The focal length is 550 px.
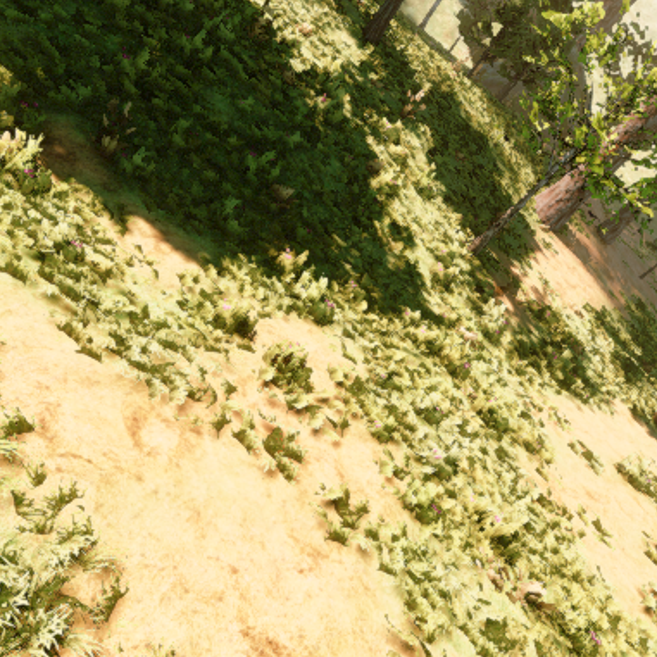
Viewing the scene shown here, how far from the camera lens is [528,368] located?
1168 centimetres

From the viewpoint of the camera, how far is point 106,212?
6.81m

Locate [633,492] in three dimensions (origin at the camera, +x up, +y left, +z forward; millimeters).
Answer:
(-2981, -5467, 9992)

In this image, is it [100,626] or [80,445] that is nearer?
[100,626]

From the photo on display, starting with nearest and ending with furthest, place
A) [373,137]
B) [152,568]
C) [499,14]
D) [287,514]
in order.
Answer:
[152,568] → [287,514] → [373,137] → [499,14]

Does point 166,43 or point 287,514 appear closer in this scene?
point 287,514

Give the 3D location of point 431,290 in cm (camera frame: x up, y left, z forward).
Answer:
(71, -203, 1117)

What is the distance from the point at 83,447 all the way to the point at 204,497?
106cm

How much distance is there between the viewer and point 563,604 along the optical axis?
617 centimetres

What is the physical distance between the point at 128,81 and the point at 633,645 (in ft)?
34.1

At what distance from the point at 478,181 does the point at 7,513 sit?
14810 mm

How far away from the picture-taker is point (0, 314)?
4648 mm

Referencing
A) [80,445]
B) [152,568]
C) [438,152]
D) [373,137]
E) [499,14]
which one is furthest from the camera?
[499,14]

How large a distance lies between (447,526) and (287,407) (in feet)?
7.44

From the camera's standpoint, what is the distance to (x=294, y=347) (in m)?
6.86

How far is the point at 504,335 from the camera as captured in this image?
12.1 m

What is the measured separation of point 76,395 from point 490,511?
500 cm

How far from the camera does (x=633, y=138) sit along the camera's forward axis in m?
17.1

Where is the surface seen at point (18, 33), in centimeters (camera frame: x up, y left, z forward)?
(410, 436, 787)

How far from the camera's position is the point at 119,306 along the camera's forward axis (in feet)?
18.1

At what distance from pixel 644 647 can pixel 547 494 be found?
214 cm

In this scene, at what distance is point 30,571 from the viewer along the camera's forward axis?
3274mm

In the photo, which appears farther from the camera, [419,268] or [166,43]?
[419,268]
